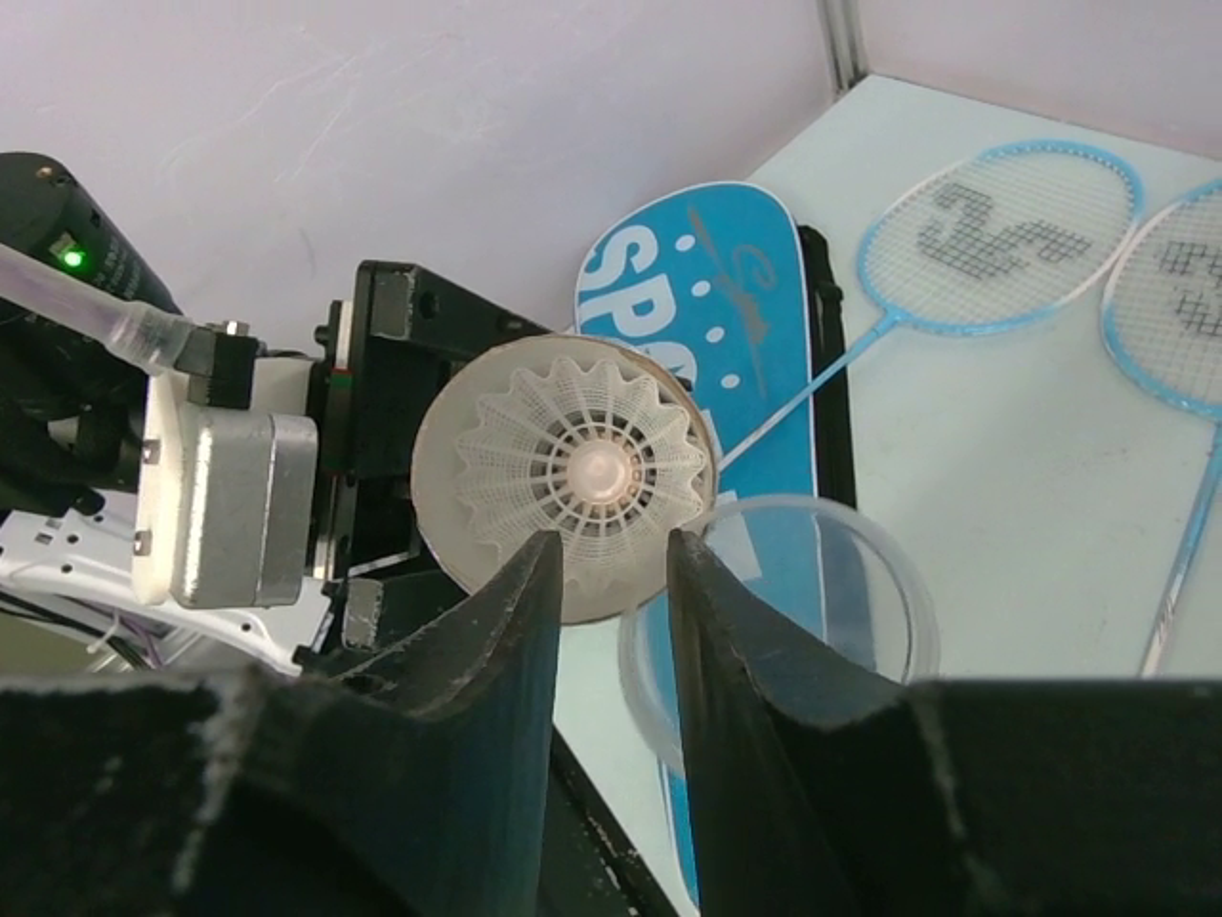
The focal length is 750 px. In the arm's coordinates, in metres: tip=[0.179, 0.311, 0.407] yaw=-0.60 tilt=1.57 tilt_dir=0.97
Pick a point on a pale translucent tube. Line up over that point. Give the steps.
Pale translucent tube: pixel (138, 333)
Where the gripper would land: (642, 583)
Gap right in the picture ≈ -0.088 m
Gap up in the picture ≈ 0.042 m
Picture right, in the arm's axes = (cos(yaw), sin(yaw)) = (cos(-0.60), sin(-0.60)) = (0.825, -0.565)
Picture up, in the arm's axes = (-sin(yaw), cos(yaw)) = (0.565, 0.825)
Move = gap right × picture right + gap up × picture up = -0.088 × (0.825, -0.565) + 0.042 × (0.565, 0.825) = (-0.049, 0.084) m
Target = tip + move = (0.179, 0.311) + (-0.049, 0.084) = (0.130, 0.395) m
Length of the move = √((-0.049)² + 0.084²) = 0.097 m
Lined up before moving (within 0.02 m)? 0.097 ≥ 0.02, so no
